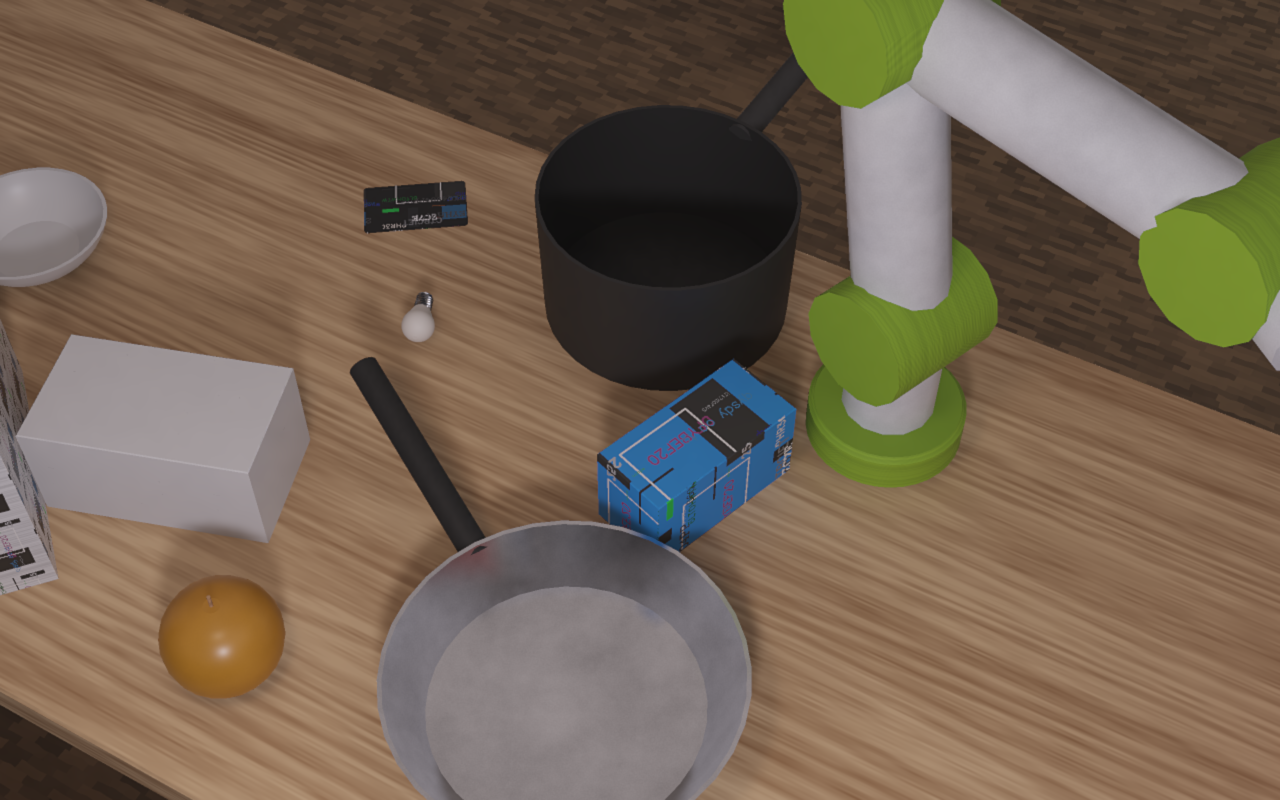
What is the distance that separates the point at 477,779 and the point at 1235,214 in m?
0.57

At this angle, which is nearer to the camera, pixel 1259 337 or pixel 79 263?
pixel 1259 337

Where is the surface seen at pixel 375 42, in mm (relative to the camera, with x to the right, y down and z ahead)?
(-442, -597, 2823)

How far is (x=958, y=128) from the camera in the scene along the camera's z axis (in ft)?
8.83

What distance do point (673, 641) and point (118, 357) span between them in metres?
0.44

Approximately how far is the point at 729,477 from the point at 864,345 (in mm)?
133

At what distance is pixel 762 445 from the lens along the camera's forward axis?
3.891 ft

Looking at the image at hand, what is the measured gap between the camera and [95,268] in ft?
4.50

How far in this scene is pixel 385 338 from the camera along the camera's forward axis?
4.348 ft

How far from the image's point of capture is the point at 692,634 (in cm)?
114.1

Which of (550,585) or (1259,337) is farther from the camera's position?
(550,585)

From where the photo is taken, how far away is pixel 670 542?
117.6 cm

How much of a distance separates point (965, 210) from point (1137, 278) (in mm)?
275

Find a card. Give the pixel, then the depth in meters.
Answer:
(415, 207), 1.418 meters

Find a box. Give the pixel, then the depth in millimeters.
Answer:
(166, 437), 1156 millimeters

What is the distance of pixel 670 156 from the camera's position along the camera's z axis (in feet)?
4.47

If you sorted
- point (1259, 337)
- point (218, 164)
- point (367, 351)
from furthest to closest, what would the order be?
point (218, 164)
point (367, 351)
point (1259, 337)

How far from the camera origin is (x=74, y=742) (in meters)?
1.12

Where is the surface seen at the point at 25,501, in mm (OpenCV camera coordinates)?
(-409, 68, 1126)
